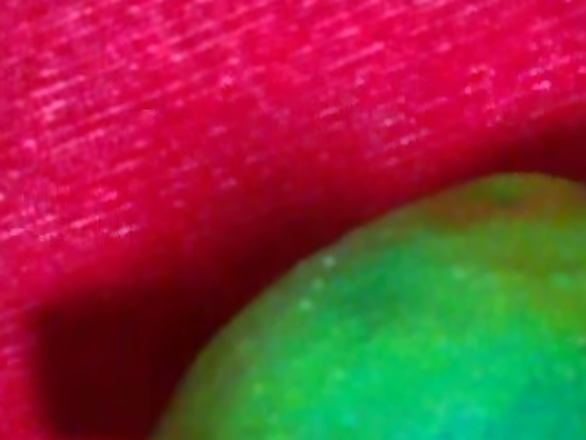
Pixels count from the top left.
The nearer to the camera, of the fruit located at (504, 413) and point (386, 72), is the fruit located at (504, 413).
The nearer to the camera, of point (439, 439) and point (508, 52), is point (439, 439).
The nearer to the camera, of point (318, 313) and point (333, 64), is point (318, 313).
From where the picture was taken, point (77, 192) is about 12.6 cm away.
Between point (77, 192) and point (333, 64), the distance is 3.3 cm.
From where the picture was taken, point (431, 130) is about 11.9 cm away.
